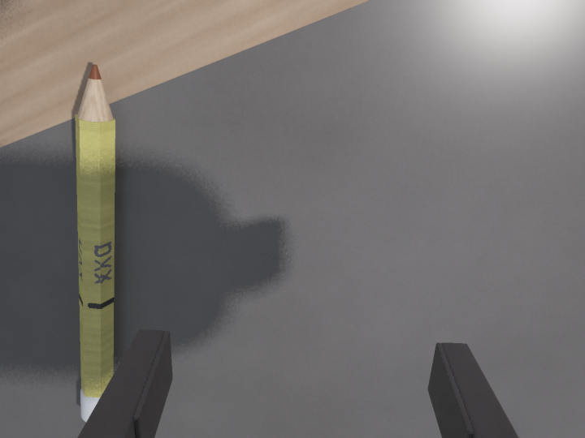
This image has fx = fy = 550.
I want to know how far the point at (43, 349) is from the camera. 18.2 cm
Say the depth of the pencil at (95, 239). 15.5 cm
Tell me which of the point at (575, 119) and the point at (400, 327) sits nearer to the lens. The point at (575, 119)
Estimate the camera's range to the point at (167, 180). 15.9 cm
